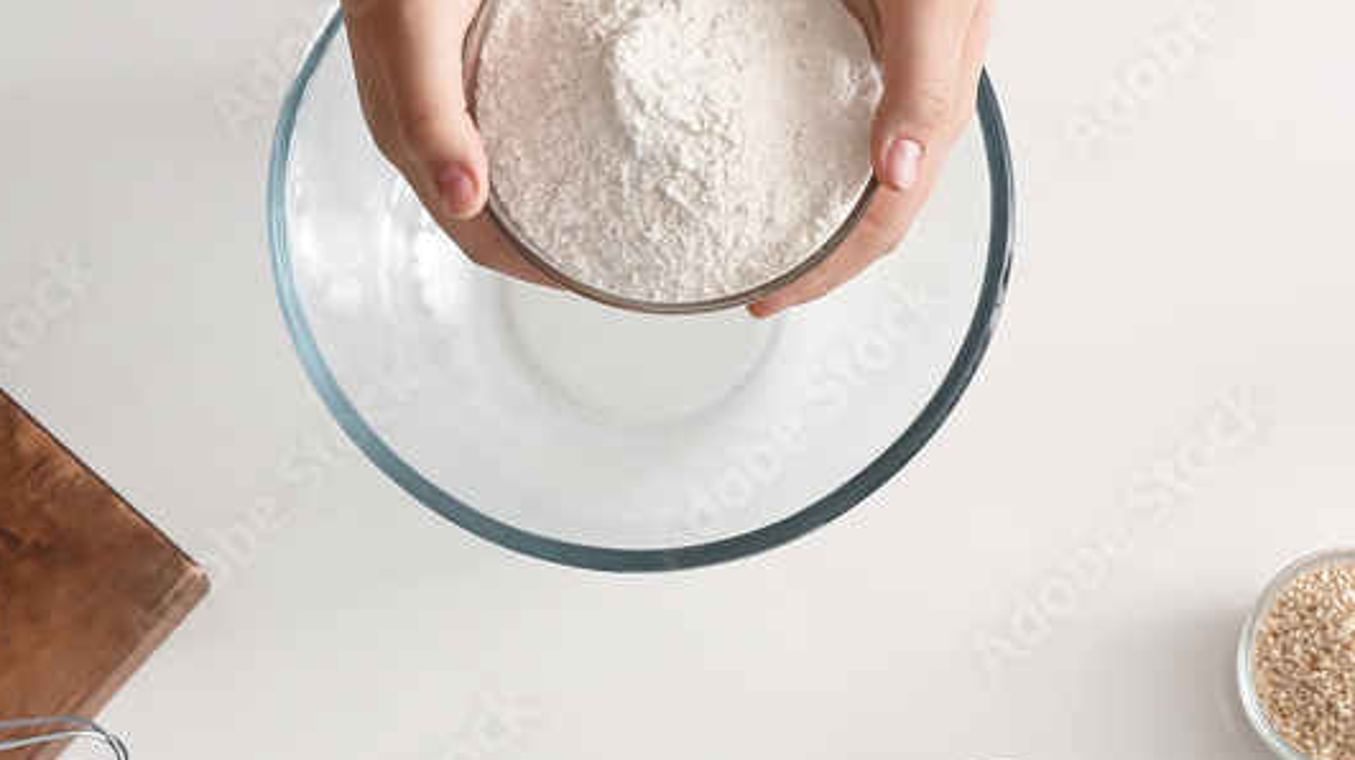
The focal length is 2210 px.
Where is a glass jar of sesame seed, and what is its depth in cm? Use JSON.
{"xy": [1353, 664], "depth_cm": 68.7}
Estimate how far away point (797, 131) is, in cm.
51.7
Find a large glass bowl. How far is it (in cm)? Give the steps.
Position in the image: (603, 373)
Edge pixels: (271, 261), (960, 394)
Size in the image = sqrt((960 - 271)^2 + (394 - 261)^2) = 702 px
Real size: about 20.2 cm
Distance = focal length * real size / size in the image = 2210 * 20.2 / 702 = 63.6 cm
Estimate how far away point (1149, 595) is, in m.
0.718
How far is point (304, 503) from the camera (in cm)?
71.3
